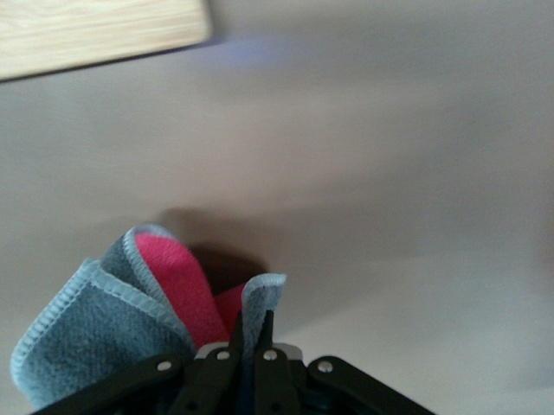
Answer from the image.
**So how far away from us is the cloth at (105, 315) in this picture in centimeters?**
Roughly 12.6 centimeters

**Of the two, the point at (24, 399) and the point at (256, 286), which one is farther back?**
The point at (24, 399)

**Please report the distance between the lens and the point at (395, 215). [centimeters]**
Roughly 20.2 centimeters

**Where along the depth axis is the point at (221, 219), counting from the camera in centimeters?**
Roughly 19.5 centimeters

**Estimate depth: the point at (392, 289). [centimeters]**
Roughly 23.2 centimeters

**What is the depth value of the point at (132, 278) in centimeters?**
Roughly 14.5 centimeters

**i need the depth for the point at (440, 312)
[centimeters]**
Roughly 24.6 centimeters

